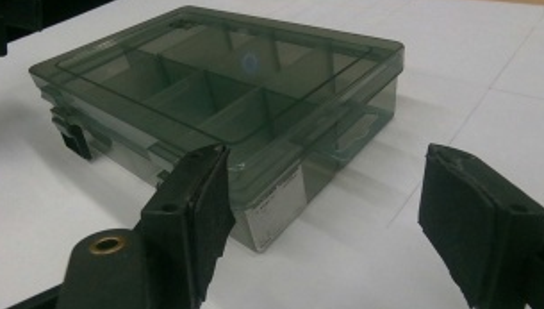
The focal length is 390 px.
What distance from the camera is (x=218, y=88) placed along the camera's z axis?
237 millimetres

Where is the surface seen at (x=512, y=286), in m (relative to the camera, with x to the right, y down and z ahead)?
(0.047, 0.026, 0.072)

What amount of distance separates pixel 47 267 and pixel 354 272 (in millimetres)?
146

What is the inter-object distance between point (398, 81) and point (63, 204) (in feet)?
0.739

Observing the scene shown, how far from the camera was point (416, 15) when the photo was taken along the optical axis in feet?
1.157

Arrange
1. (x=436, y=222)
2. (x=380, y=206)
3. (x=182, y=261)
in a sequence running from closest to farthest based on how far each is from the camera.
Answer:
(x=182, y=261) < (x=436, y=222) < (x=380, y=206)

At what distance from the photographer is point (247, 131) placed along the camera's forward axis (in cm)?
20.8

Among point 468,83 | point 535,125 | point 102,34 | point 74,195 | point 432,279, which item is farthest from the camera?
point 102,34

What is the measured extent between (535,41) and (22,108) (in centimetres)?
41.0

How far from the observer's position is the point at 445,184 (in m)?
0.089

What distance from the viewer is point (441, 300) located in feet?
0.465

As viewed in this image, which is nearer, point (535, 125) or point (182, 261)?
point (182, 261)

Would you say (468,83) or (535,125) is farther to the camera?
(468,83)

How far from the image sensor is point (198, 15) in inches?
11.77

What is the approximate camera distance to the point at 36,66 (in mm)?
251

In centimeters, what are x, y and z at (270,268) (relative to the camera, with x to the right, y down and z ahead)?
(0.0, 5.0, 16.7)

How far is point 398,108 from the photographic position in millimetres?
244

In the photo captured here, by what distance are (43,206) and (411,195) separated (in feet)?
0.664

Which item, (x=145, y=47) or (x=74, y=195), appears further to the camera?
(x=145, y=47)

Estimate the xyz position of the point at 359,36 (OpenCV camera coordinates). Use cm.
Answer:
(5.1, -6.8, 22.4)

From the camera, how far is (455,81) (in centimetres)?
25.7

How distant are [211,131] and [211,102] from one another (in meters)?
0.060

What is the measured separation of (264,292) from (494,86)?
0.199 meters
